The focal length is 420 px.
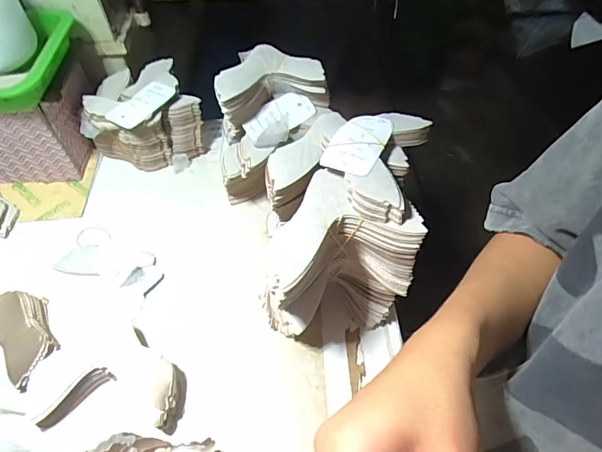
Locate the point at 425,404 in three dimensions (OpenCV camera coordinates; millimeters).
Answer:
(63, 91, 212)

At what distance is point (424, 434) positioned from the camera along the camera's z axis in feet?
0.668

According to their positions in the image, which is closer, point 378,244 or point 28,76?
point 378,244

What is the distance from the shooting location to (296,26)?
0.931m

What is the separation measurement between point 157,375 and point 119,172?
371 millimetres

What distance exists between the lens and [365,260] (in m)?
0.459

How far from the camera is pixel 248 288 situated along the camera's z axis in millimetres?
571

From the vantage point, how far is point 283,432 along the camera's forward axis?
1.496 ft

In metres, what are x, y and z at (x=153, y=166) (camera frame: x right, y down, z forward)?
(-0.242, -0.098, 0.685)

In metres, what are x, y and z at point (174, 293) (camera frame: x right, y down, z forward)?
(-0.168, 0.089, 0.555)

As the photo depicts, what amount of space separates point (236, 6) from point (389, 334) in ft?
2.303

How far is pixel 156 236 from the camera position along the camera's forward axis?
1.996ft

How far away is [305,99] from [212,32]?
568 millimetres

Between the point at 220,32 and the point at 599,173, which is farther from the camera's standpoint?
the point at 220,32

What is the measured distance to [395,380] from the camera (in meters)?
0.227

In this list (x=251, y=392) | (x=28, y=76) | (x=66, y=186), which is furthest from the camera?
(x=66, y=186)

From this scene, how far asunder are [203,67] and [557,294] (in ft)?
3.751

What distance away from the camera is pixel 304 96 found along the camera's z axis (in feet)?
1.902

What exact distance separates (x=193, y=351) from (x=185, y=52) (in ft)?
3.013

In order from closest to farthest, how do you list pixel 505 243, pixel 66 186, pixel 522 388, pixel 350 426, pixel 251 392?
pixel 350 426, pixel 522 388, pixel 505 243, pixel 251 392, pixel 66 186

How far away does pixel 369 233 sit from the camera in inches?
16.22

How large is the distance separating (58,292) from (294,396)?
0.341 metres
